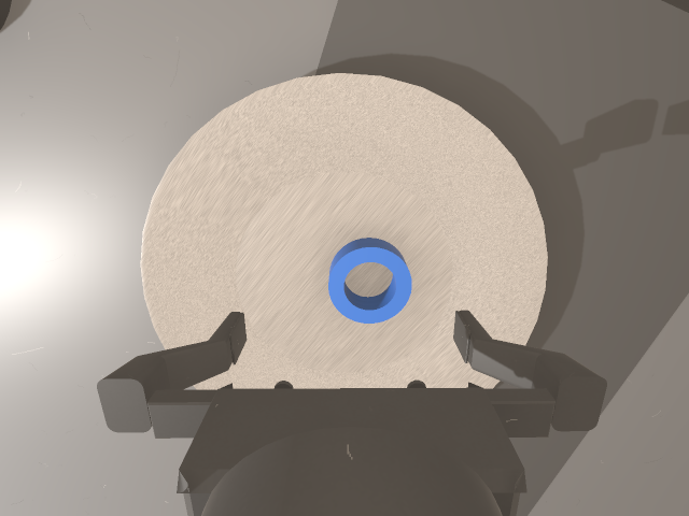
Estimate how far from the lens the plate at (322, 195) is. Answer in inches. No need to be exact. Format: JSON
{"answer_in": 9}
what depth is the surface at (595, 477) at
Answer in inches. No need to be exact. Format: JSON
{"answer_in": 13}
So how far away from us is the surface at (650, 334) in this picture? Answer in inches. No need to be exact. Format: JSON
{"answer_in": 11}
